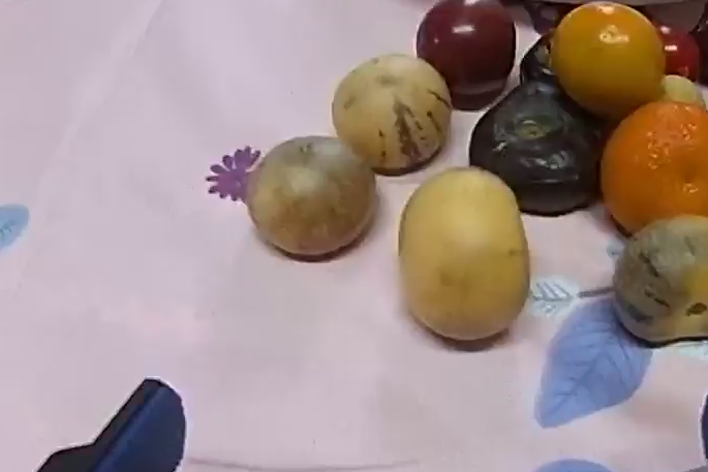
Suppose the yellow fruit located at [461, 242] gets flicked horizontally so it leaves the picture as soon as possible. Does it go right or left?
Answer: Right
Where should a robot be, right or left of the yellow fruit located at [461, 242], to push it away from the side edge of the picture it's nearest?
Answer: Right
